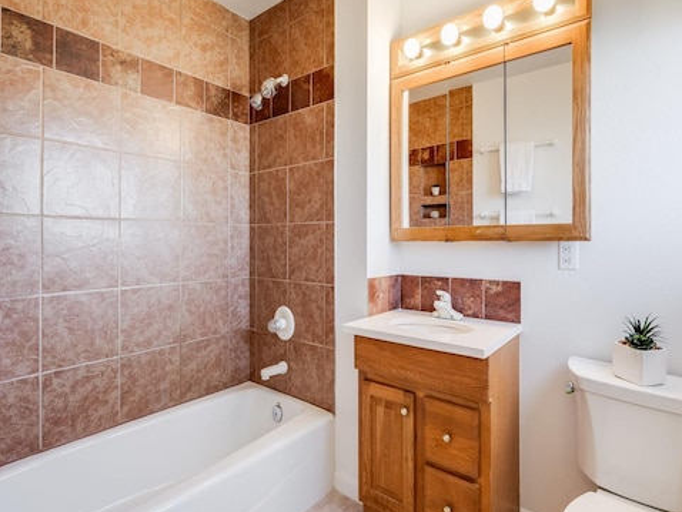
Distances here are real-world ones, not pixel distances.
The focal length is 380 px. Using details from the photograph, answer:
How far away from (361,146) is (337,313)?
32.3 inches

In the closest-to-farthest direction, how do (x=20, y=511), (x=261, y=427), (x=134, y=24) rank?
(x=20, y=511)
(x=134, y=24)
(x=261, y=427)

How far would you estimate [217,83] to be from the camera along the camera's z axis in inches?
85.7

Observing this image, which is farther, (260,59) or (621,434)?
(260,59)

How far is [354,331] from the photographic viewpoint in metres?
1.59

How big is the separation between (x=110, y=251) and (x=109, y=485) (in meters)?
1.02

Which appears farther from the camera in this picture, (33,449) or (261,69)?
(261,69)

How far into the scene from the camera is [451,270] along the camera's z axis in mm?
1792

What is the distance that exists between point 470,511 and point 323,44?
84.5 inches

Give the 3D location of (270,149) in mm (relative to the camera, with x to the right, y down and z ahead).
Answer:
(-399, -620, 2213)

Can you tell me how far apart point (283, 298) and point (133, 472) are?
1025mm

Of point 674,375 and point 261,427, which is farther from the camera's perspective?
point 261,427

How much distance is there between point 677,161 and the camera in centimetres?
123

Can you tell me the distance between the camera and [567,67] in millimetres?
1394

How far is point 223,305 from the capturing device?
2.25 m

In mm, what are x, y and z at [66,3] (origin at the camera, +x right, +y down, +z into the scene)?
(-1143, -1060, 1642)

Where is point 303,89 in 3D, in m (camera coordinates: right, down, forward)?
(-0.20, -0.90, 2.04)

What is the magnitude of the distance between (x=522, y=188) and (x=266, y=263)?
56.3 inches

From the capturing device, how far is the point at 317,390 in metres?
2.02

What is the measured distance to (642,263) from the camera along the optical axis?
1300mm

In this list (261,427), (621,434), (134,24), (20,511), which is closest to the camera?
(621,434)

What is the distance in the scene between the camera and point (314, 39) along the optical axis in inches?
78.2

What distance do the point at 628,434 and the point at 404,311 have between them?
0.99m
